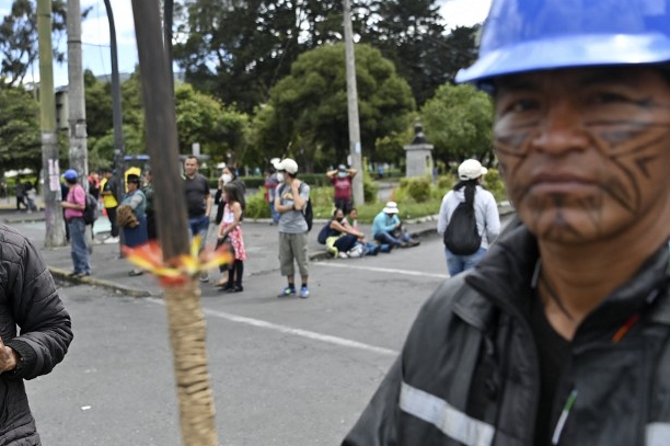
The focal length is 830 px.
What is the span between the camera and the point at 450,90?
4198 cm

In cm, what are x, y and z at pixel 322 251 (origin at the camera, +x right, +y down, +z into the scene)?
(-24, 53, 1525)

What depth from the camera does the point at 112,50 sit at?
51.8ft

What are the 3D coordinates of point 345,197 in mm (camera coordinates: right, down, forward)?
(217, -548, 18119)

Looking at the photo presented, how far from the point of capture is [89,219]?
14.0m

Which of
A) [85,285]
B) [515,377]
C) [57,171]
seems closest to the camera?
[515,377]

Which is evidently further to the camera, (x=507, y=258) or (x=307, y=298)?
(x=307, y=298)

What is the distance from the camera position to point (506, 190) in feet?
4.38

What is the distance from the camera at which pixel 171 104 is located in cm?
101

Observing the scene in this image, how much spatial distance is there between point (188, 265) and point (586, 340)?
0.59m

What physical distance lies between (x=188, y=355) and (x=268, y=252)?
576 inches

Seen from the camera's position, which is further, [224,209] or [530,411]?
[224,209]

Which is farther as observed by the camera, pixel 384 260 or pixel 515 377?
pixel 384 260

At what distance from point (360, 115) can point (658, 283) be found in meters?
38.6

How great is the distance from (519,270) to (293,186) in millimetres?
9254

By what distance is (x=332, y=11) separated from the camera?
49841 mm

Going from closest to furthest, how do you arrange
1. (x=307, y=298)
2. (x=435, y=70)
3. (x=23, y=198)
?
(x=307, y=298)
(x=23, y=198)
(x=435, y=70)

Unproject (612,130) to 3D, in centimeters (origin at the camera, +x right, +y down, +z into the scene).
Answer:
(39, -13, 119)

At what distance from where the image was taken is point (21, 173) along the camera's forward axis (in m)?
38.5

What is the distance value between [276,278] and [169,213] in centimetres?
1156

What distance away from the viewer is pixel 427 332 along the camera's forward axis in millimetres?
1438

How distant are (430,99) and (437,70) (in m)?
6.87

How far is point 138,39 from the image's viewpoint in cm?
99
